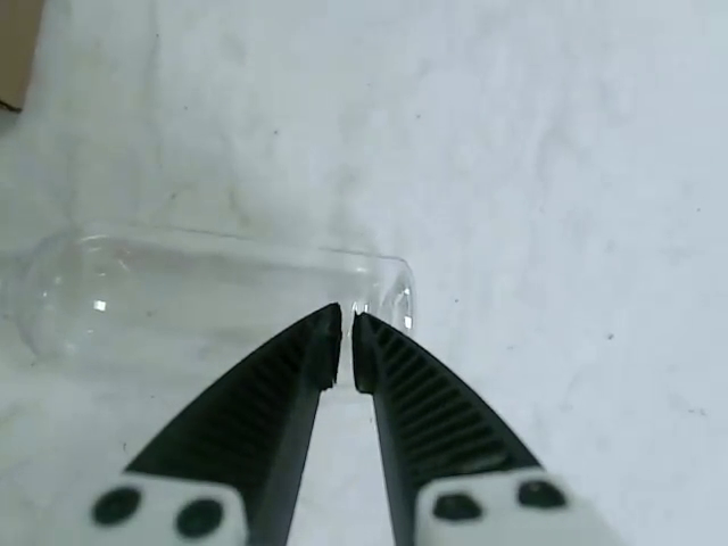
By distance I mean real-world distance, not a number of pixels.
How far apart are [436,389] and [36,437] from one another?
127 millimetres

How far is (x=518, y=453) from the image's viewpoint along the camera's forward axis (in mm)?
90

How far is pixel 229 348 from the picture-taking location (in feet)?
0.509

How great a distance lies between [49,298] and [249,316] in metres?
0.056

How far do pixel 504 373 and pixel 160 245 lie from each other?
4.48 inches

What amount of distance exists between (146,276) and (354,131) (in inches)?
2.95

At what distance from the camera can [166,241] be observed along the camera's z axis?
0.149 meters

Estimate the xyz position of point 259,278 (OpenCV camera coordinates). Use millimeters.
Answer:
(-35, 1, 155)

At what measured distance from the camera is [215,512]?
0.074 m

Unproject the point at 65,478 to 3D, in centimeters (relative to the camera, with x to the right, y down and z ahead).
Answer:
(-9.4, 6.2, 15.6)

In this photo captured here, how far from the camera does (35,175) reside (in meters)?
0.146

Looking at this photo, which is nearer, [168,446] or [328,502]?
[168,446]

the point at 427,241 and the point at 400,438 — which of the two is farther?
the point at 427,241

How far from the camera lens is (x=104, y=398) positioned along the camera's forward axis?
15.4 cm

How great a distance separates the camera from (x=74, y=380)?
15.2 centimetres

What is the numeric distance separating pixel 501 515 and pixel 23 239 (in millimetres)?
143

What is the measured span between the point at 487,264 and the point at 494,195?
0.073ft

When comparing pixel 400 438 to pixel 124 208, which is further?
pixel 124 208

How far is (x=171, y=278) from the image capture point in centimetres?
15.1

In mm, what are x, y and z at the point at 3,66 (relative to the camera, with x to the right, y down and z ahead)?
(-94, -52, 129)

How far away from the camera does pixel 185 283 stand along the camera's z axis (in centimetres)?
15.1
